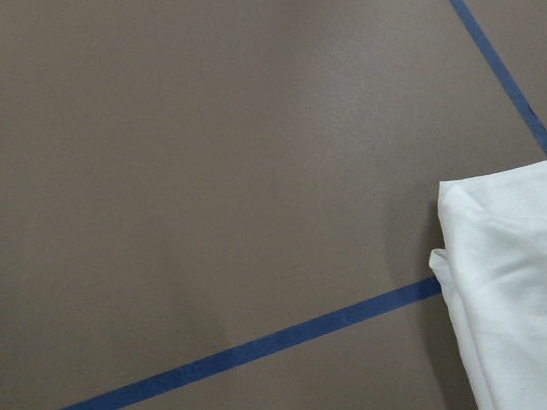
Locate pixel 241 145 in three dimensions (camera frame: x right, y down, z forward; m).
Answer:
(-0.021, -0.038, 0.301)

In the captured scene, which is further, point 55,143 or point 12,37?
point 12,37

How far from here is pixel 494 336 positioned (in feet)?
0.854

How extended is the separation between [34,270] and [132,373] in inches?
3.31

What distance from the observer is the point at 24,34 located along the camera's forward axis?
12.87 inches

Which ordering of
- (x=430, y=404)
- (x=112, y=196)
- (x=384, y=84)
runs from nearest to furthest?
(x=430, y=404) → (x=112, y=196) → (x=384, y=84)

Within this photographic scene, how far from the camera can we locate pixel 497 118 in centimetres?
30.9

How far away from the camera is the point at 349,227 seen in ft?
0.933

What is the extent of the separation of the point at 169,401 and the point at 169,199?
0.114m

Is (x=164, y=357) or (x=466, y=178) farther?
(x=466, y=178)

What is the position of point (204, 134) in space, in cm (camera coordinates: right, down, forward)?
(-4.5, -4.6, 30.3)

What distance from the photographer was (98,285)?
0.272m

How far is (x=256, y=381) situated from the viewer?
0.256m

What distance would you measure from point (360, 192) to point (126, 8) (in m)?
0.214

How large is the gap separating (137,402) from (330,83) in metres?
0.227

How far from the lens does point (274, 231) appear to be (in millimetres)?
283

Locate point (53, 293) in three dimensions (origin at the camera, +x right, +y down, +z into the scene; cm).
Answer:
(-12.7, 5.1, 27.0)

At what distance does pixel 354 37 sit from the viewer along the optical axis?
1.079 ft

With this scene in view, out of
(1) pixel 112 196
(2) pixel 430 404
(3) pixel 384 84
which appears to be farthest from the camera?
(3) pixel 384 84

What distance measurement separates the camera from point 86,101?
1.019 feet

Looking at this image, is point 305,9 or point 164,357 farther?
point 305,9

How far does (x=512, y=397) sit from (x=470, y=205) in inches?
4.23
